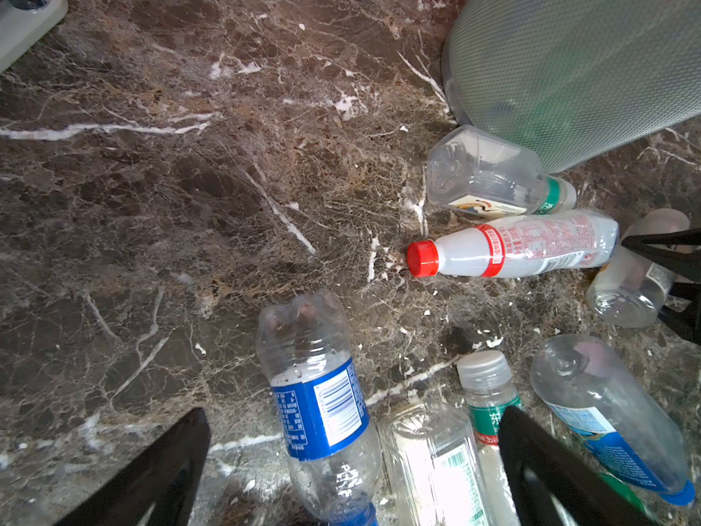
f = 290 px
- which of the blue-labelled bottle at [316, 401] and pixel [652, 500] does the camera see from farther away
- pixel [652, 500]
- Estimate the camera's range to pixel [32, 483]. Report lengths in centimetres.
- 17.8 cm
- Could you check if pixel [305, 322] is closer to the camera than 10 cm? (yes/no)
- no
- What depth would a depth sensor at the camera report for pixel [435, 451] in centimetres?
- 19.6 cm
- Let me check the distance from pixel [32, 483] to the blue-labelled bottle at [316, 401]. Report lengths in centimetres.
- 17.4 cm
